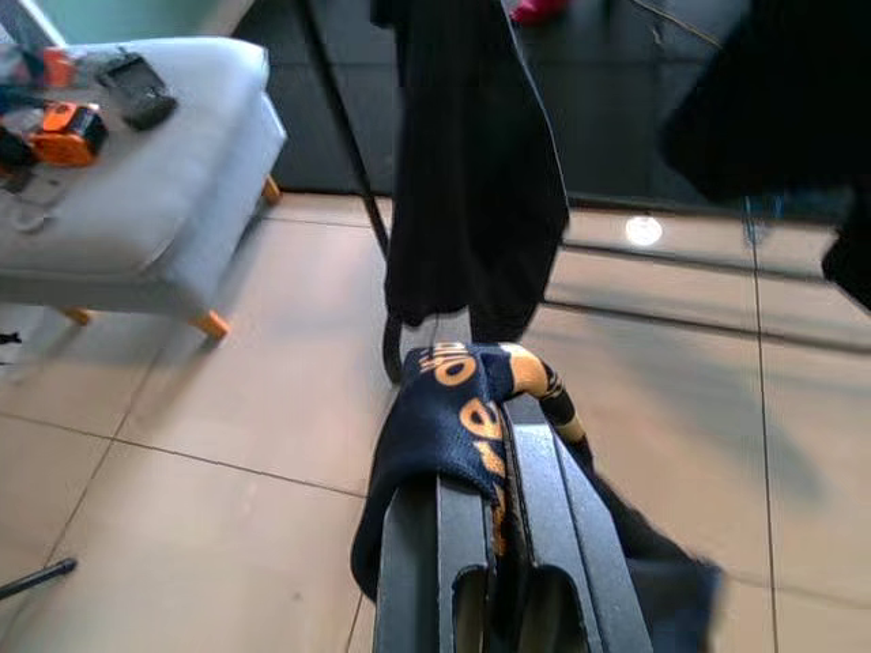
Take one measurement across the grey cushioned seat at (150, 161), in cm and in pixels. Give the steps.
Actual size ~ 50.3 cm
Edges: (84, 305), (207, 38)
Apparent size = sqrt((207 - 84)**2 + (305 - 38)**2) = 294 px
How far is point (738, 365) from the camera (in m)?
0.878
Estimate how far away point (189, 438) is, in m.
0.974
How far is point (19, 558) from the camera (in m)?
0.902
